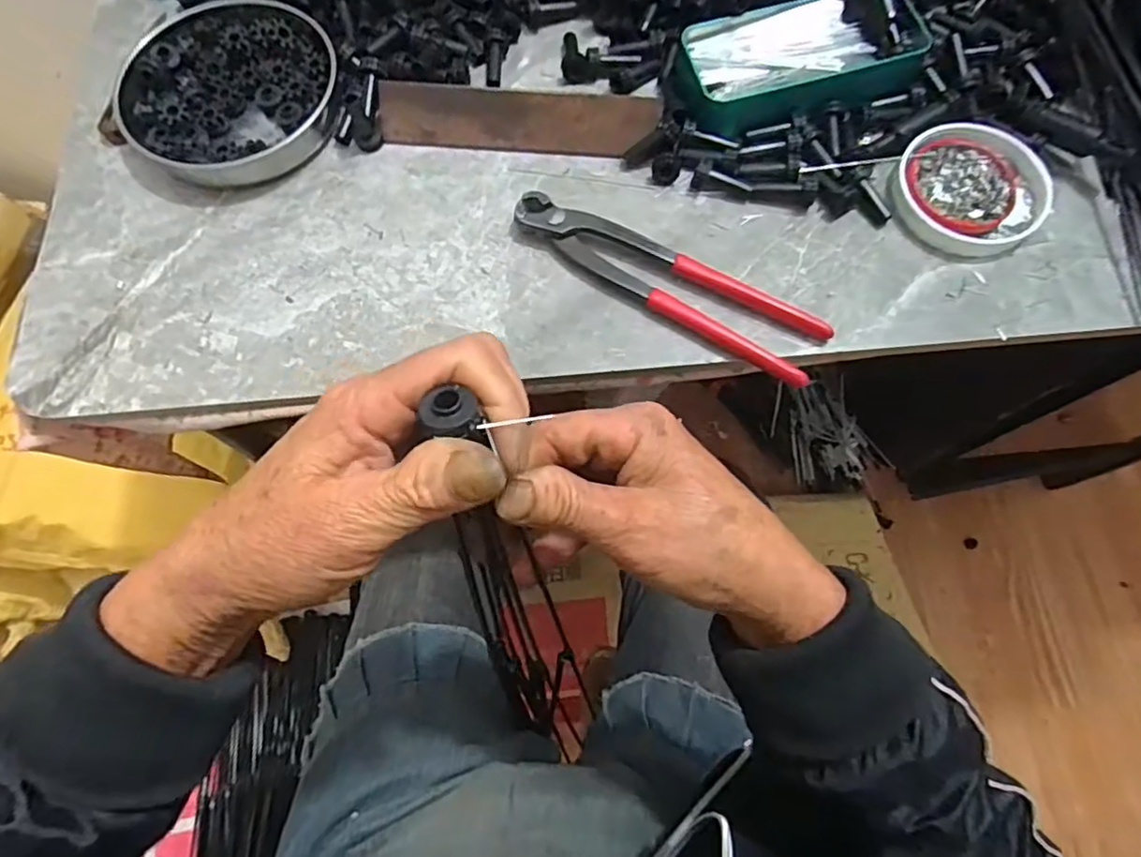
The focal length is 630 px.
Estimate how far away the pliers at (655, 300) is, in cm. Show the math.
Opposite edges: (524, 194), (824, 342)
True size parallel to the image plane ≈ 20.3 cm
Size in pixels = √((824 - 524)² + (342 - 194)²) = 335 px
Distance = focal length × true size / size in pixels = 630 × 20.3 / 335 = 38.2 cm
